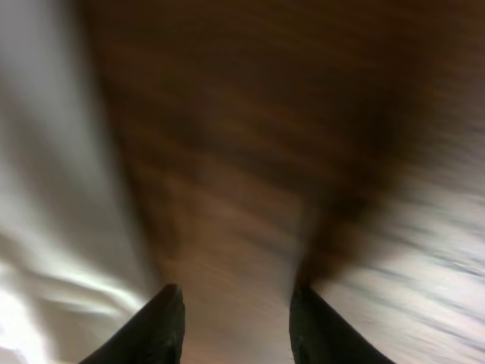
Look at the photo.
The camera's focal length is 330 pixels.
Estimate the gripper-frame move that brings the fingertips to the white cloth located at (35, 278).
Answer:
Left: 86 millimeters; down: 25 millimeters; forward: 37 millimeters.
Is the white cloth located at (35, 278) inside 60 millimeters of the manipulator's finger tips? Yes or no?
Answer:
No.
